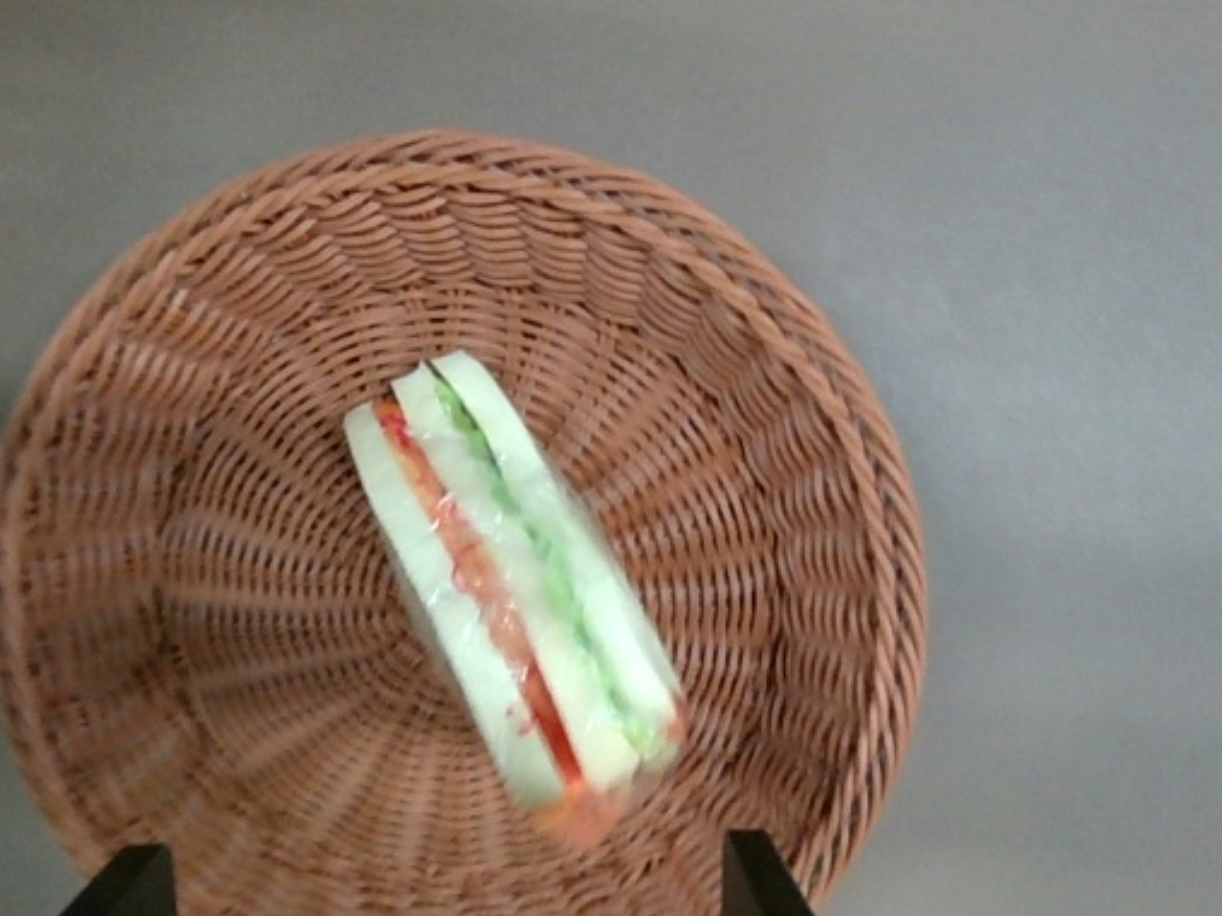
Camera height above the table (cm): 33
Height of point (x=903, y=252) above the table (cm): 0
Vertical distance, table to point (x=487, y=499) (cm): 8
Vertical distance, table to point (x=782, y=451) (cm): 3
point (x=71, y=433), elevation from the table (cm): 4
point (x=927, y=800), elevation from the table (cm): 0
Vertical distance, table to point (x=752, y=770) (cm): 2
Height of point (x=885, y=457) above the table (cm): 6
